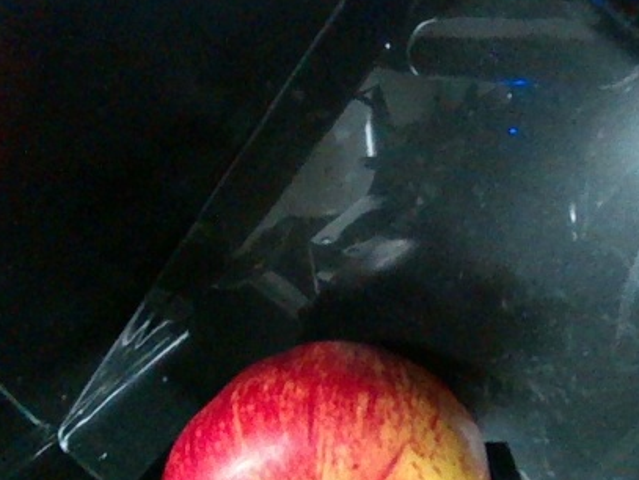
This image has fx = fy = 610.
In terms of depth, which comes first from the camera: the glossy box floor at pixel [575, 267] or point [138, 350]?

The glossy box floor at pixel [575, 267]

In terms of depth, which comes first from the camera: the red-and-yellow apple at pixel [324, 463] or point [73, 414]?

The red-and-yellow apple at pixel [324, 463]

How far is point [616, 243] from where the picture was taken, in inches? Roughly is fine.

~6in

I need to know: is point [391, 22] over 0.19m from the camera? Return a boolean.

False

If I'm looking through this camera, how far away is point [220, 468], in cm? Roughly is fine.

~12cm

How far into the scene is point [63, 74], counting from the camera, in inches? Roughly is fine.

~4in

